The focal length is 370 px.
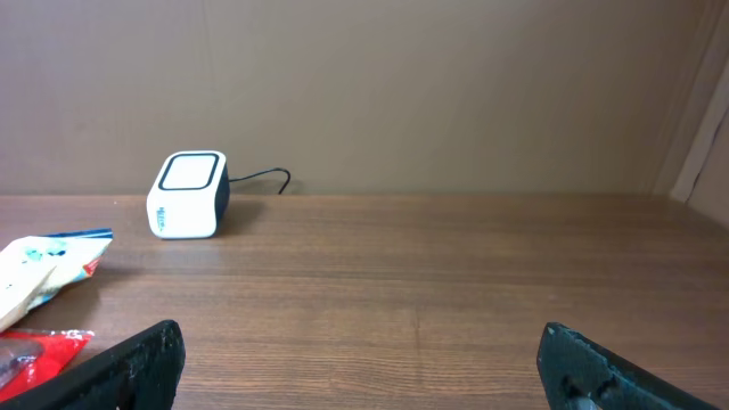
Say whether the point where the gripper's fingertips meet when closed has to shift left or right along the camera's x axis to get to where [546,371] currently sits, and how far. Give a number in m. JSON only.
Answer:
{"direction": "right", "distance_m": 0.046}

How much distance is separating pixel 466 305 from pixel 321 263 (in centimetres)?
17.2

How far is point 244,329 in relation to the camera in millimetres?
348

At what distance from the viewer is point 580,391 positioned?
0.078 m

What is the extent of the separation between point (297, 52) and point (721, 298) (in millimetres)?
595

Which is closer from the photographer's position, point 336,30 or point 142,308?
point 142,308

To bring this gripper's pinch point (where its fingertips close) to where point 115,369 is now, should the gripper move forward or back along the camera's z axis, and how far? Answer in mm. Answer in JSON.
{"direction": "back", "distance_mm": 25}

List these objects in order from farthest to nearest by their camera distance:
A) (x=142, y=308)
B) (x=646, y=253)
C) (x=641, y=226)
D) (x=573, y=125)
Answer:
(x=573, y=125)
(x=641, y=226)
(x=646, y=253)
(x=142, y=308)

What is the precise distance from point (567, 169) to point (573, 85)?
13.8 cm

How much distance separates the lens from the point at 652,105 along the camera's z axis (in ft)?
1.882

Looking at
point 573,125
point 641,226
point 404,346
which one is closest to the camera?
point 404,346

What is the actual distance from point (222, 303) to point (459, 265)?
26.8cm

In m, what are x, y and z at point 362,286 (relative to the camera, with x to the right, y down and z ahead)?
(0.002, 0.091, 0.405)

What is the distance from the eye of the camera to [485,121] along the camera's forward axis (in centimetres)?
58.9

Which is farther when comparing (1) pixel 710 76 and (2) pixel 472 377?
(1) pixel 710 76

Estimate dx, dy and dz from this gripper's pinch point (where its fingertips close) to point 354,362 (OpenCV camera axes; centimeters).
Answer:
(-0.5, 10.0, 21.8)

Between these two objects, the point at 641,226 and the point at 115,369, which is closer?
the point at 115,369

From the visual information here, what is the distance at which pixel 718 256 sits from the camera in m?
0.456

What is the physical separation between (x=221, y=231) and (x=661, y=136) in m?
0.703

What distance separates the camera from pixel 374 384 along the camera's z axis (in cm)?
29.3

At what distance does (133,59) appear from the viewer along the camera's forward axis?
55.4cm

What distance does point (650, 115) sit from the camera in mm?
580

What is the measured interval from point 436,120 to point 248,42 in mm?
308

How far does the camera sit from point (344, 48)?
544 millimetres

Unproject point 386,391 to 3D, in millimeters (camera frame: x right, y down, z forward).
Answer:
(20, 147, 288)

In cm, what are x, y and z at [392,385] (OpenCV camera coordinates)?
(2.5, 14.4, 29.2)

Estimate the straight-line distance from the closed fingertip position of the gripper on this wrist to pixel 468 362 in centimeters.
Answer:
25.6
